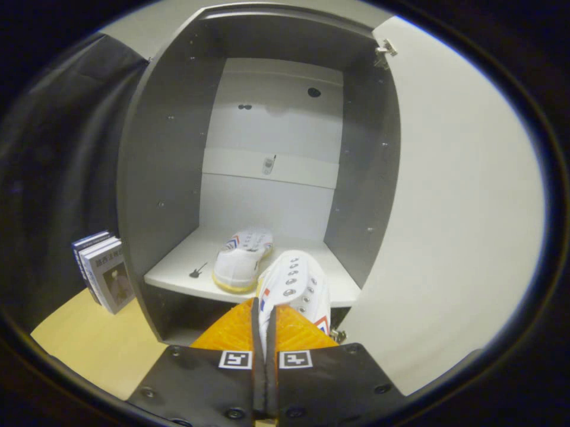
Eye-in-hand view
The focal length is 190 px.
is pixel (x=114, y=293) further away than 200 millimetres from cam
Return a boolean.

true

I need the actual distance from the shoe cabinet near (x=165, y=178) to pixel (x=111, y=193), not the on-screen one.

About 650 millimetres apart.

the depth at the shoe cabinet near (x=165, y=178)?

About 273 millimetres from the camera.

